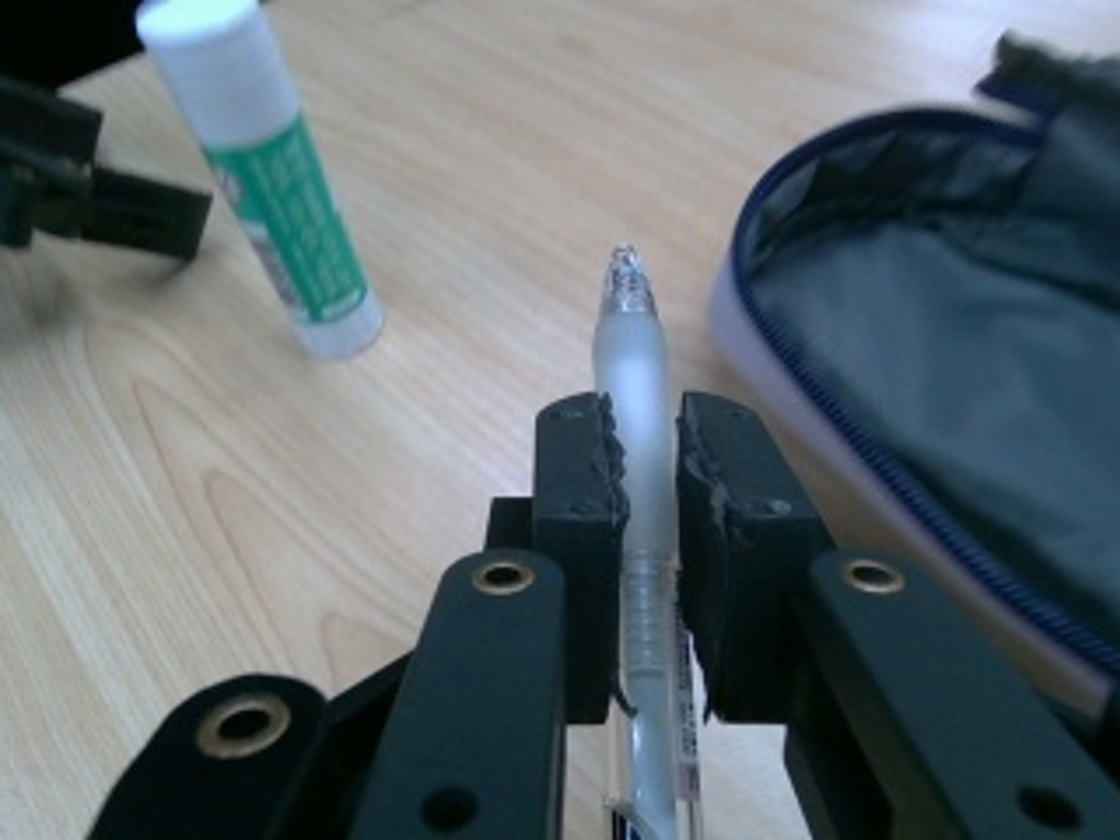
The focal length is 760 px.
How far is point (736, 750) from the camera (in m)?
0.149
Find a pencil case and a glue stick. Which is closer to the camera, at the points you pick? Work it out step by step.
Pencil case: at (1020, 274), depth ≈ 20.7 cm
Glue stick: at (208, 40), depth ≈ 15.3 cm
Comparison: 15.3 < 20.7
Answer: glue stick
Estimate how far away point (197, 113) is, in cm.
16.4
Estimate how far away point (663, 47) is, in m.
0.324
